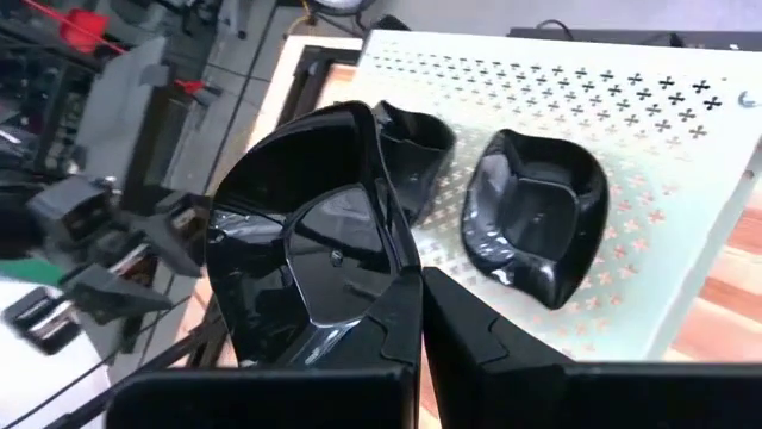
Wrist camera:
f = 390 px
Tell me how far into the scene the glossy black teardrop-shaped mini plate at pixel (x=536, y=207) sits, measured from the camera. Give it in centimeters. That's 23.8 cm.
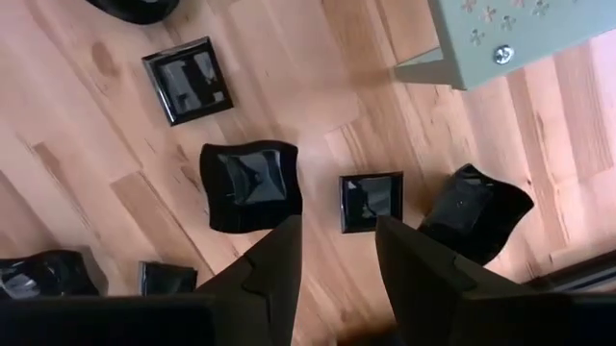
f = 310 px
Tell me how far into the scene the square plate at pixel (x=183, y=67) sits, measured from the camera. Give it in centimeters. That's 27.2 cm.
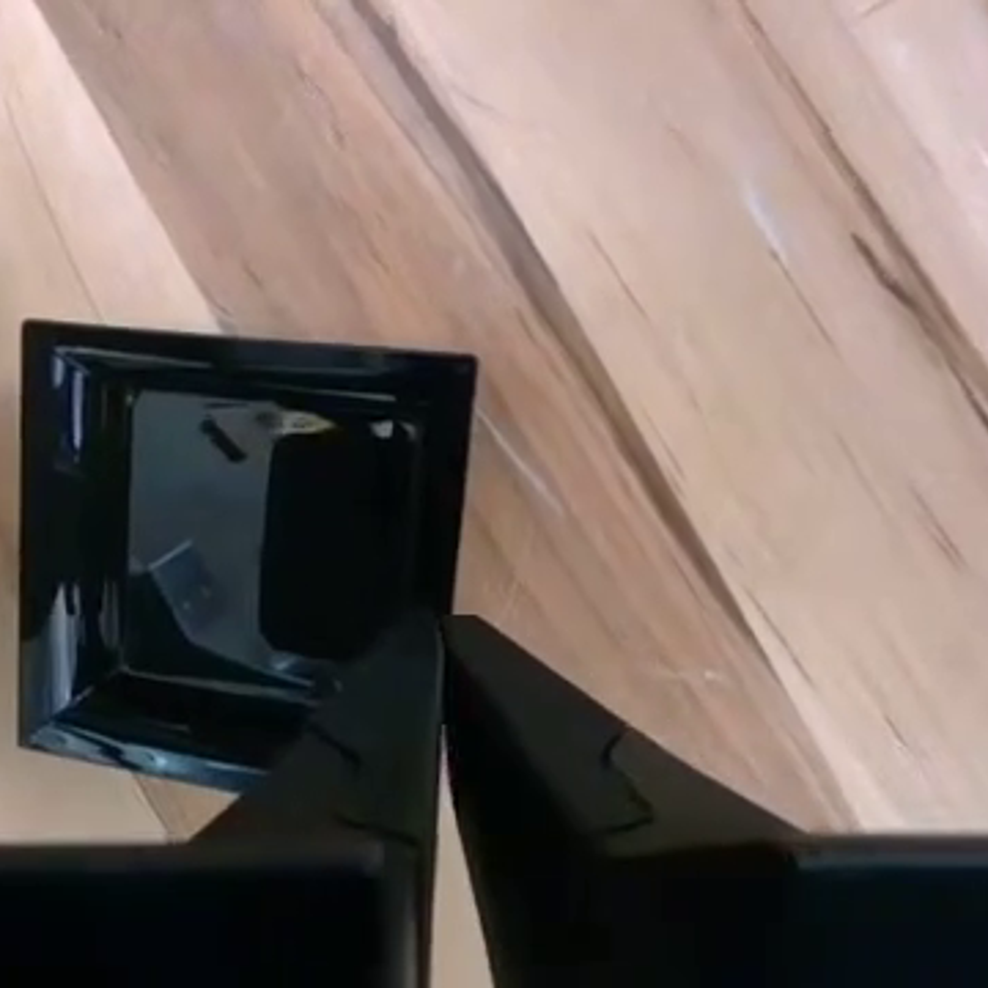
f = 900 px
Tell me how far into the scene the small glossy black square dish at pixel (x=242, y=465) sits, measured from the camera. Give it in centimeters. That's 11.8 cm.
